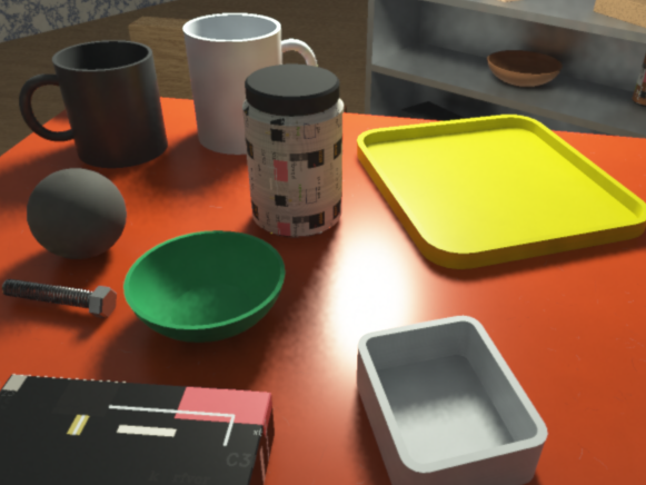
how far the ball @ (76, 214) from the bowl @ (205, 285)

0.10m

How far is the surface at (348, 145) to the tray @ (446, 412)?

0.35m

Which is the closer of the two, the tray @ (446, 412) or the ball @ (76, 214)?

The tray

How far apart, point to point, are the surface at (172, 284) and the surface at (518, 76)?

1.07m

What distance is the bowl @ (205, 285) from the camera at?

0.43m

Find the depth of the surface at (539, 221).

0.50m

between the surface at (518, 76) and the surface at (172, 284) which is further from camera

The surface at (518, 76)

depth of the surface at (523, 77) relative to the surface at (348, 145), how much more

0.65m

